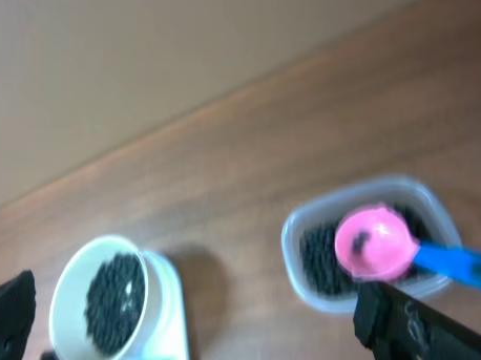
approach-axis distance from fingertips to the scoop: 9 in.
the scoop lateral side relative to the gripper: Right.
